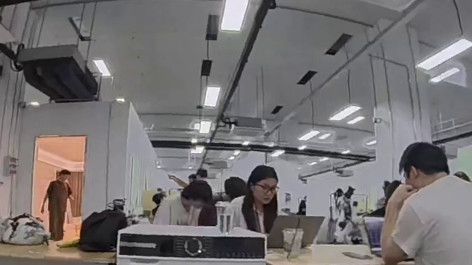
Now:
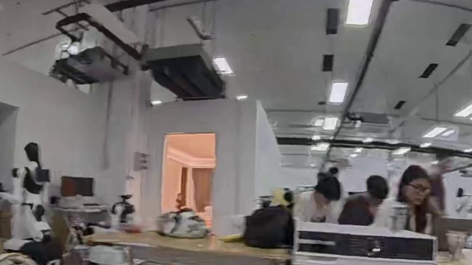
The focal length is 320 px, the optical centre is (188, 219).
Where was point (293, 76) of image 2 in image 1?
[172, 80]
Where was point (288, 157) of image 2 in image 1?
[167, 160]
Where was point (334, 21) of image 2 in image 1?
[214, 27]
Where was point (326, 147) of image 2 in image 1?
[201, 150]
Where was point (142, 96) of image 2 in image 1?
[14, 97]
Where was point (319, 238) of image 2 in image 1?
[140, 240]
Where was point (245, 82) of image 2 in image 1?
[122, 85]
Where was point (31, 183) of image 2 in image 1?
out of view
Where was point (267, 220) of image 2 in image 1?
[98, 224]
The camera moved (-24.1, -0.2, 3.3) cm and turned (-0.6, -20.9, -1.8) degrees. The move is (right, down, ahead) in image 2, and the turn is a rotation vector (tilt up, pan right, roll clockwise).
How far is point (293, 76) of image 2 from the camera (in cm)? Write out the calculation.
Same point in image 1: (172, 80)
Lens distortion: too large to triangulate
Estimated depth: about 777.9 cm
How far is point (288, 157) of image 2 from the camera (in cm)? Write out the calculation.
Same point in image 1: (167, 160)
Lens distortion: too large to triangulate
Estimated depth: about 819.5 cm
